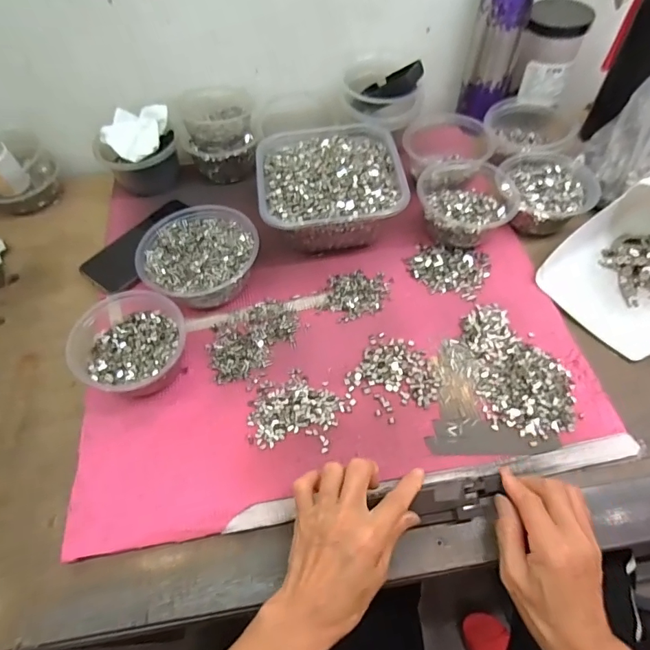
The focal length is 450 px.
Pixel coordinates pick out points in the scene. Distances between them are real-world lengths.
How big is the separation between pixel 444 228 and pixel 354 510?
13.11 inches

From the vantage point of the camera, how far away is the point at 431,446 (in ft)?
1.404

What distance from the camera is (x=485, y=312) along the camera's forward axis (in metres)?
0.500

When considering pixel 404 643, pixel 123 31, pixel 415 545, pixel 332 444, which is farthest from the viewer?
pixel 123 31

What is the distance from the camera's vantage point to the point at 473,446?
42.8cm

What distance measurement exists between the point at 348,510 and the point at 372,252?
322 mm

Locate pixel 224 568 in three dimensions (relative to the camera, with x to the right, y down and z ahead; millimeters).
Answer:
(-87, 210, 389)

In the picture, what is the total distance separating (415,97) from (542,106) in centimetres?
17.1

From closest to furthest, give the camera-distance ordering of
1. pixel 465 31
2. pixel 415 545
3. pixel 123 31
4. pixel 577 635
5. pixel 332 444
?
1. pixel 577 635
2. pixel 415 545
3. pixel 332 444
4. pixel 123 31
5. pixel 465 31

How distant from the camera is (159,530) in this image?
1.314ft

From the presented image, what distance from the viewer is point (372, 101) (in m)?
0.584

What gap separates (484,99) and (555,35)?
4.28 inches

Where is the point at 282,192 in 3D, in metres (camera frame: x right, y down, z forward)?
(-0.051, -0.156, 0.531)

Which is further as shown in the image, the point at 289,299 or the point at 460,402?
the point at 289,299

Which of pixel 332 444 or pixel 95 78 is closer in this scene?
pixel 332 444

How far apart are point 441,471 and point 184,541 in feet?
0.787

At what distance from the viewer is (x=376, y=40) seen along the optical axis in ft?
2.008

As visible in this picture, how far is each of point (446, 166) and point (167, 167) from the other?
38.4cm

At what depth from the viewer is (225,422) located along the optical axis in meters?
0.450

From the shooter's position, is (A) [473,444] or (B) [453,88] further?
(B) [453,88]

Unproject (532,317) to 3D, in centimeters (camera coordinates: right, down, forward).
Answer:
(23.1, -0.8, 50.1)

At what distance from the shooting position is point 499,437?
429 millimetres

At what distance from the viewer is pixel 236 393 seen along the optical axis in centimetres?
46.7
